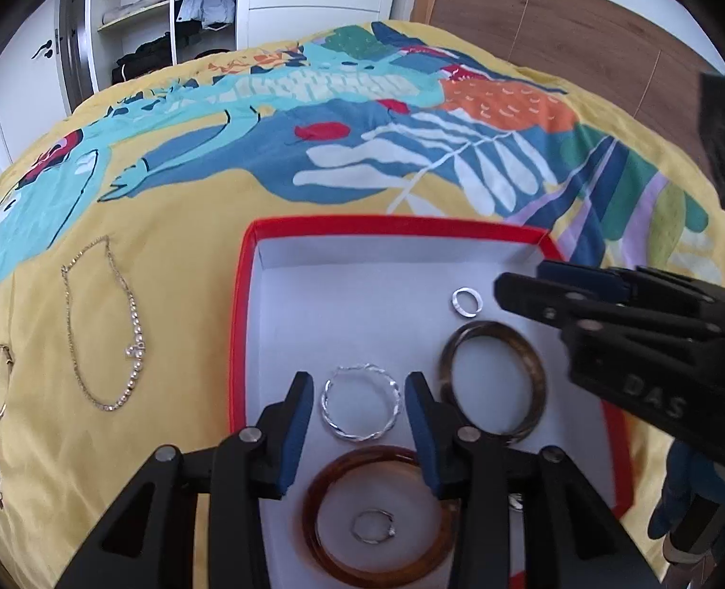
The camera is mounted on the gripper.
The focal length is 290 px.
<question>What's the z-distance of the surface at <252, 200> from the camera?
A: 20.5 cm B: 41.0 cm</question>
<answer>A: 20.5 cm</answer>
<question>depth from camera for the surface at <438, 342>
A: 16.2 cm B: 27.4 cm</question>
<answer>A: 16.2 cm</answer>
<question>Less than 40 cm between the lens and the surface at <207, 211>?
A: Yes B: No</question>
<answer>A: Yes</answer>
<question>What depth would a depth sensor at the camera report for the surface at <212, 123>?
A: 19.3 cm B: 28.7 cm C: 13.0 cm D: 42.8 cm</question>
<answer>B: 28.7 cm</answer>
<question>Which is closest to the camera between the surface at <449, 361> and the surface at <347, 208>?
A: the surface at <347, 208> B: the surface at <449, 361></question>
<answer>B: the surface at <449, 361></answer>
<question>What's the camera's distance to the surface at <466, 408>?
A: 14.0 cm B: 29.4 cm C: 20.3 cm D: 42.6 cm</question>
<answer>A: 14.0 cm</answer>
